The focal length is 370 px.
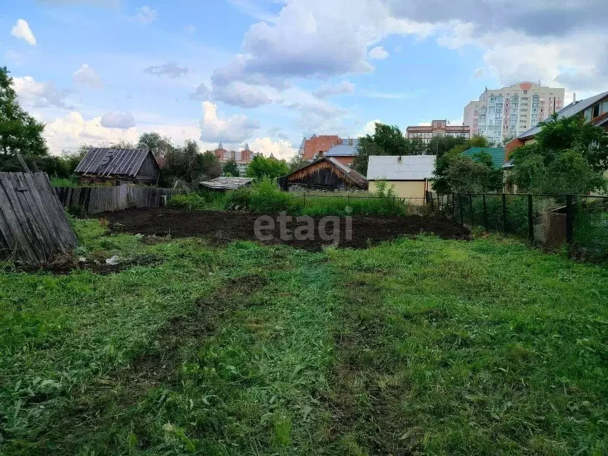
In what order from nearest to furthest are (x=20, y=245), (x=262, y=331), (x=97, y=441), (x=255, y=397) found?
(x=97, y=441), (x=255, y=397), (x=262, y=331), (x=20, y=245)

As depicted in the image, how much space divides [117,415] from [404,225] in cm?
1164

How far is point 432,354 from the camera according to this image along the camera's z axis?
10.8 ft

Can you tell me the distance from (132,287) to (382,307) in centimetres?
337

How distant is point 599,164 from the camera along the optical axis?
11.7 metres

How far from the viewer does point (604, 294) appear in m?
4.71

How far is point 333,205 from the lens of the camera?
1850cm

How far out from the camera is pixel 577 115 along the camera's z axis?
41.6 feet

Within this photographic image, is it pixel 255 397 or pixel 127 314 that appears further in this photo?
pixel 127 314

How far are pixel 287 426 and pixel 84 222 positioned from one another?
35.7 feet

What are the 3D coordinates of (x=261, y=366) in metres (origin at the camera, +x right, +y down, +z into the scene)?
(-0.35, 1.14, 3.05)

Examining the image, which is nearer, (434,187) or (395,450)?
(395,450)

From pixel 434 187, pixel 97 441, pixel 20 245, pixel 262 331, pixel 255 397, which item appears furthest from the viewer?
pixel 434 187

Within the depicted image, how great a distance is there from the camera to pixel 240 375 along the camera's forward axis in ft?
9.53

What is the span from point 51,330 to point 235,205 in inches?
654

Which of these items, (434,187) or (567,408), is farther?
(434,187)

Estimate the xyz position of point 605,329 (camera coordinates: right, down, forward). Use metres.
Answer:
(2.95, 0.99, 3.63)

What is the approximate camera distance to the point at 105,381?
110 inches

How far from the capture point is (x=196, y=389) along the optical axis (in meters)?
2.69

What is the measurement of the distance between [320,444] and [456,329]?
7.05 ft

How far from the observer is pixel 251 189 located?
20.2 metres

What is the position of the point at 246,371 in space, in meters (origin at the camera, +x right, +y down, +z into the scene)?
(-0.46, 1.15, 2.97)

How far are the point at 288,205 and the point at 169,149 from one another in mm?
19211
